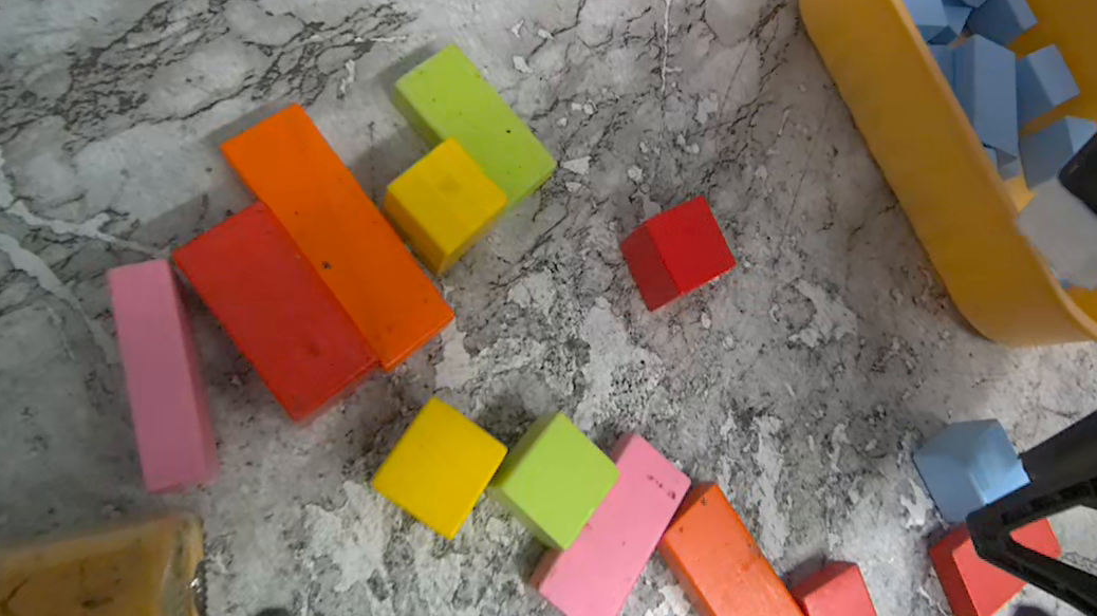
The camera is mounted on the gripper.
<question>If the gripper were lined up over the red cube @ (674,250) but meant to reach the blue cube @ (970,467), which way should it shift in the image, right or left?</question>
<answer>Right</answer>
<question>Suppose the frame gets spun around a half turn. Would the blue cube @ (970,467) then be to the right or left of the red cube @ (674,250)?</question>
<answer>Left</answer>
